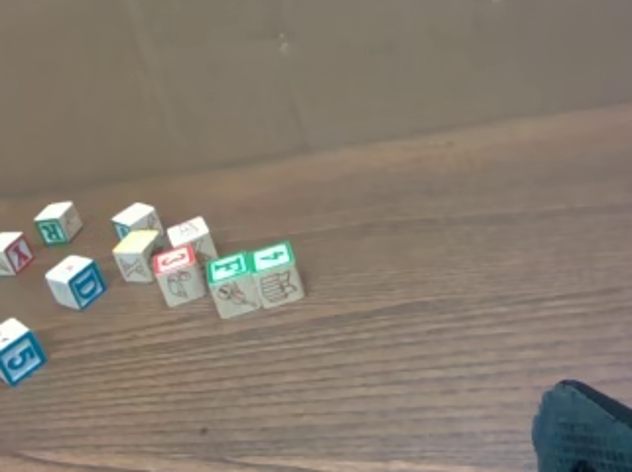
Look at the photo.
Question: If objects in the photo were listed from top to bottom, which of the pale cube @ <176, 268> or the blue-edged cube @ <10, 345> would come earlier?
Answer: the pale cube

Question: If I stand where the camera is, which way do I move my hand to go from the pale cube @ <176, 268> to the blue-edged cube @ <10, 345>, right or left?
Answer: left

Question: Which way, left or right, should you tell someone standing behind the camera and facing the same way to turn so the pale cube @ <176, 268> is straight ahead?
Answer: left

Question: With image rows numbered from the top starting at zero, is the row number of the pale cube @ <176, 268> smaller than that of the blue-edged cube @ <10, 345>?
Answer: yes

